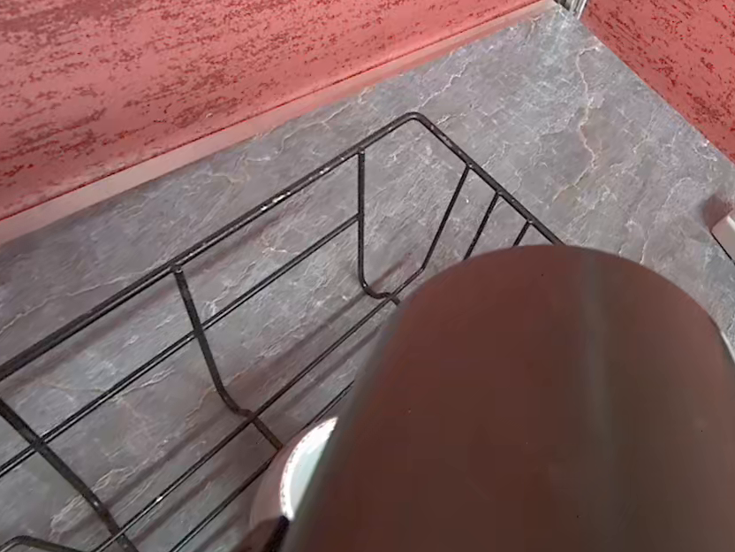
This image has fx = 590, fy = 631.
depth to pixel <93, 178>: 49.1 cm
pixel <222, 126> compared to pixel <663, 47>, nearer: pixel <222, 126>
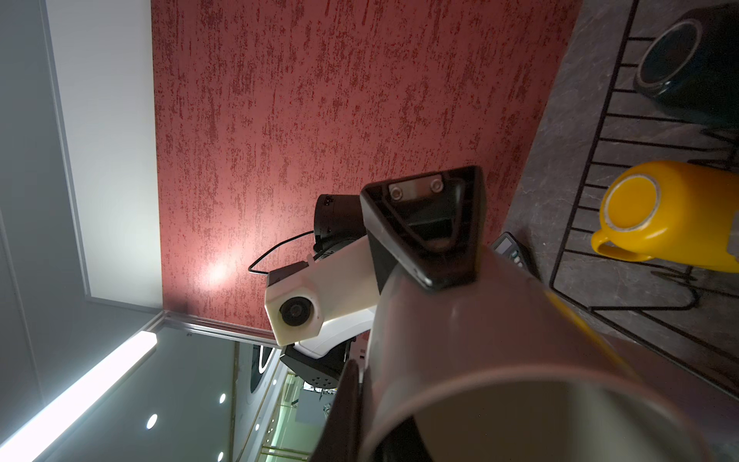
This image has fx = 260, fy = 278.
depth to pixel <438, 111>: 65.2 cm
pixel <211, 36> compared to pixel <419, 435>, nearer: pixel <419, 435>
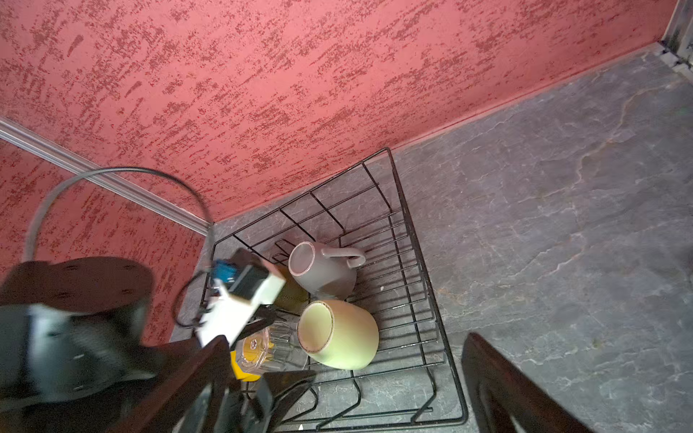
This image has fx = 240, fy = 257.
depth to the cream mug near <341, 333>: 29.8 cm
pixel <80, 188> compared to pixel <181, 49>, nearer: pixel <181, 49>
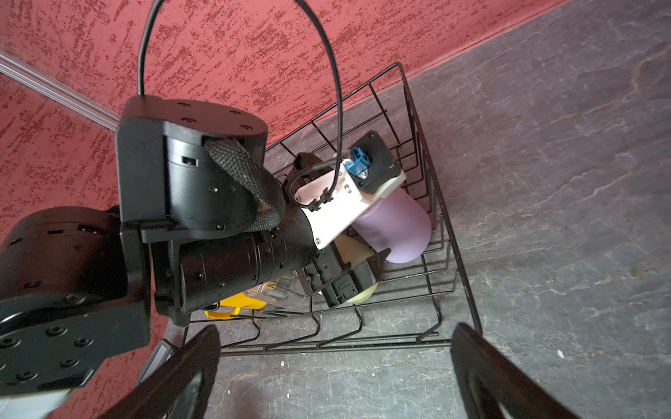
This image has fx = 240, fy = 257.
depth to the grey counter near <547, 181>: 29.2 cm
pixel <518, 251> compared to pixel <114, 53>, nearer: pixel <518, 251>
